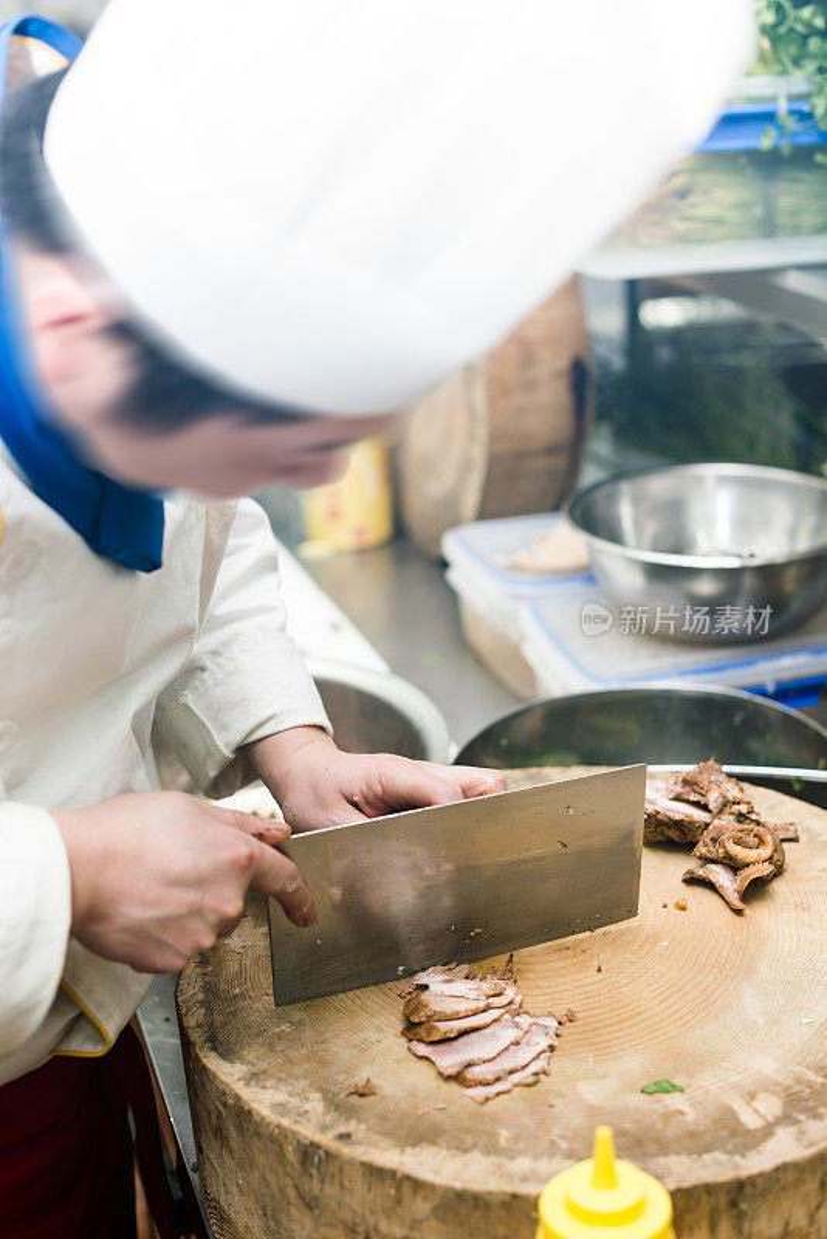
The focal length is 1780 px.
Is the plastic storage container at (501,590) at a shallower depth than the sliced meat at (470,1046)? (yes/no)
no
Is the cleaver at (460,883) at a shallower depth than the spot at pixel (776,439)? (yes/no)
yes
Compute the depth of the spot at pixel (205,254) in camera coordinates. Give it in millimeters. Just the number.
625
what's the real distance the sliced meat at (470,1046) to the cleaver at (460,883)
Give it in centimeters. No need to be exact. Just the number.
9
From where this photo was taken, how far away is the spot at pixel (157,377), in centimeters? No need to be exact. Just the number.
65
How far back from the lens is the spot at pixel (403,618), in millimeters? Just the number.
2124
